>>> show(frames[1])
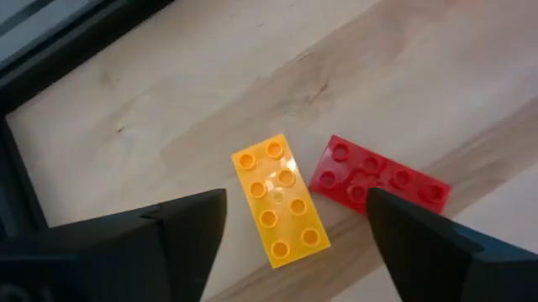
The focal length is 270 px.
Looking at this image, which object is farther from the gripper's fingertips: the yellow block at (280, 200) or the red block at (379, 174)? the red block
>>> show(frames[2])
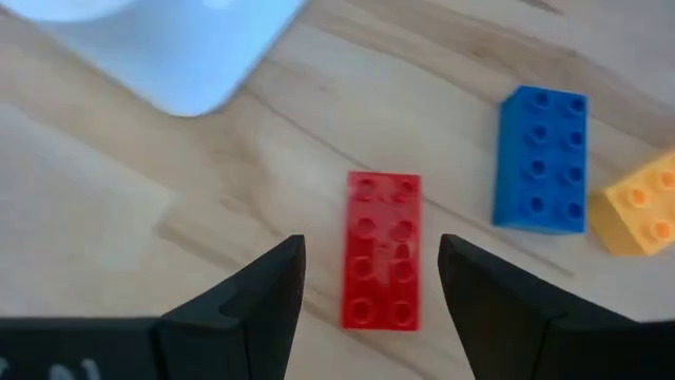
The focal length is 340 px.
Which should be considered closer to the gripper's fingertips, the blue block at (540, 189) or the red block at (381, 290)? the red block
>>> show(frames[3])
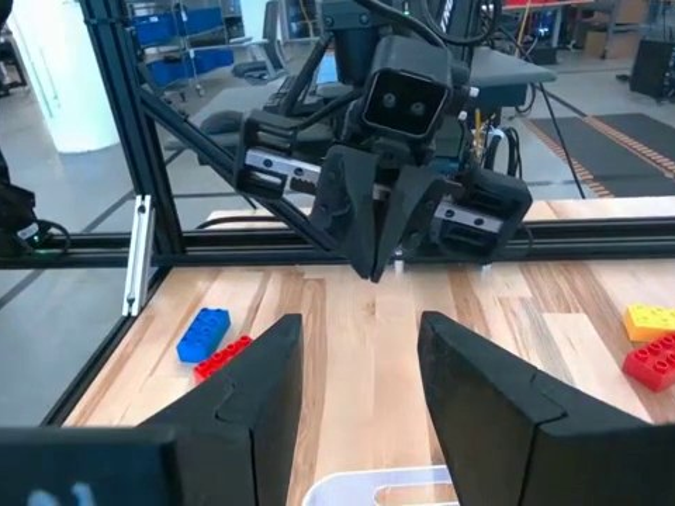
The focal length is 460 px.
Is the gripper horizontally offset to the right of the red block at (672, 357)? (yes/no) no
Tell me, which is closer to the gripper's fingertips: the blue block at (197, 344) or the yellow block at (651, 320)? the blue block
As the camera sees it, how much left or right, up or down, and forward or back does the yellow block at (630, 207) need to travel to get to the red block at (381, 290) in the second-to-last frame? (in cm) left 10.7 cm, down 3.3 cm and back 0.8 cm
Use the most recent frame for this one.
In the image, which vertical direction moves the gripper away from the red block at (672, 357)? up
